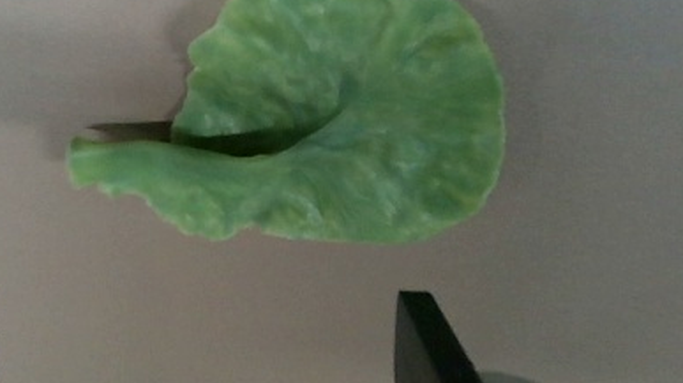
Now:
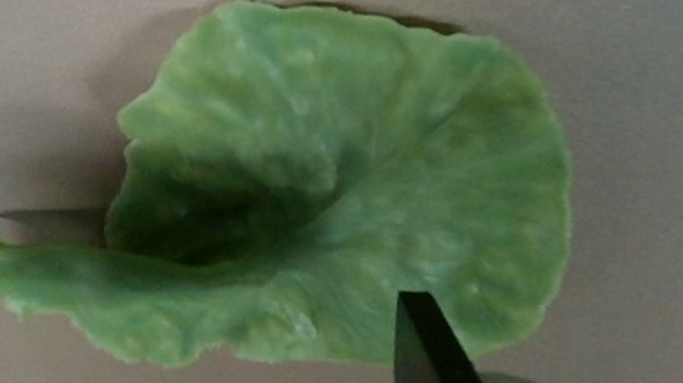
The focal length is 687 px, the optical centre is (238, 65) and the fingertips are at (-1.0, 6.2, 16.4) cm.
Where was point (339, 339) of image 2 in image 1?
[338, 225]
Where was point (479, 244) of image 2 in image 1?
[440, 150]
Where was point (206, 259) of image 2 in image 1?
[244, 156]
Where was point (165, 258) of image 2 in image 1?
[216, 151]
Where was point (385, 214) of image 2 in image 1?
[373, 126]
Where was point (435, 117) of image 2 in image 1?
[408, 51]
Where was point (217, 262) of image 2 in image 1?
[253, 154]
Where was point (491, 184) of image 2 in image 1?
[448, 104]
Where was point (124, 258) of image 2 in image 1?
[187, 151]
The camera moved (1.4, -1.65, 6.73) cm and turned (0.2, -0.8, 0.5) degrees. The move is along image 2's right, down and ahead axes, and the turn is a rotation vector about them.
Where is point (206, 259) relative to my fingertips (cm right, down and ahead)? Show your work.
Same point in image 1: (244, 156)
Lens distortion: small
Corrected for the turn = (244, 156) rotated by (-0.2, 0.8, -0.5) degrees = (254, 158)
Parallax in y = 158 − 259 = -101 px
Pixels from centre = 158 − 65 = 93 px
Depth = (focal length × move down − pixels from centre × move ahead) ÷ parallax = (687 × (-1.65) − 93 × 6.73) ÷ (-101) = (-1133.55 − 625.89) ÷ (-101) = -1759.44 ÷ (-101) = 17.4 cm
Right of the camera = (x − centre x) × depth ÷ focal length = (206 − 238) × 17.4 ÷ 687 = -0.8 cm
Down from the camera = (y − centre y) × depth ÷ focal length = (259 − 65) × 17.4 ÷ 687 = 4.9 cm
Offset = (right, down, depth) − fingertips = (-0.8, 4.9, 17.4) − (-1.0, 6.2, 16.4) = (0.2, -1.3, 1.0) cm
If I closed now, would that point be between the fingertips? maybe
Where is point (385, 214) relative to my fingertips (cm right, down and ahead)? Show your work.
Same point in image 1: (373, 126)
Lens distortion: small
Corrected for the turn = (373, 126) rotated by (-0.2, 0.8, -0.5) degrees = (384, 127)
Parallax in y = 127 − 214 = -87 px
Pixels from centre = 127 − 65 = 62 px
Depth = (focal length × move down − pixels from centre × move ahead) ÷ parallax = (687 × (-1.65) − 62 × 6.73) ÷ (-87) = (-1133.55 − 417.26) ÷ (-87) = -1550.81 ÷ (-87) = 17.8 cm
Right of the camera = (x − centre x) × depth ÷ focal length = (385 − 238) × 17.8 ÷ 687 = 3.8 cm
Down from the camera = (y − centre y) × depth ÷ focal length = (214 − 65) × 17.8 ÷ 687 = 3.9 cm
Offset = (right, down, depth) − fingertips = (3.8, 3.9, 17.8) − (-1.0, 6.2, 16.4) = (4.8, -2.3, 1.4) cm
If I closed now, would that point be between the fingertips? no
